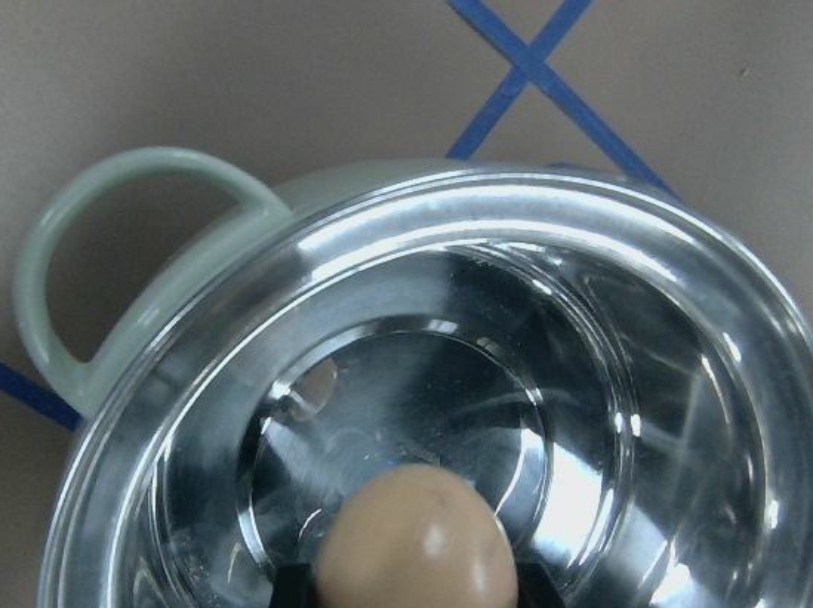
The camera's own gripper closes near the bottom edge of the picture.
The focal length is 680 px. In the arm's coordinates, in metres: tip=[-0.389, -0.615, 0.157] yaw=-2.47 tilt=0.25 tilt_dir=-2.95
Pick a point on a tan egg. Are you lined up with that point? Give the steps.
Tan egg: pixel (418, 585)
Spot straight below the gripper: (407, 603)
Gap right in the picture: about -0.006 m
Gap up in the picture: about 0.019 m
Picture right, in the arm's axes = (cos(yaw), sin(yaw)) = (cos(-2.47), sin(-2.47)) = (-0.783, -0.622)
Picture up, in the arm's axes = (-sin(yaw), cos(yaw)) = (0.622, -0.783)
Move = gap right * picture right + gap up * picture up = -0.006 * (-0.783, -0.622) + 0.019 * (0.622, -0.783) = (0.017, -0.011) m
New position = tip + move = (-0.389, -0.615) + (0.017, -0.011) = (-0.372, -0.626) m
Length of the move = sqrt(0.017^2 + (-0.011)^2) = 0.02025 m
Lined up (within 0.02 m)? 0.02025 >= 0.02, so no
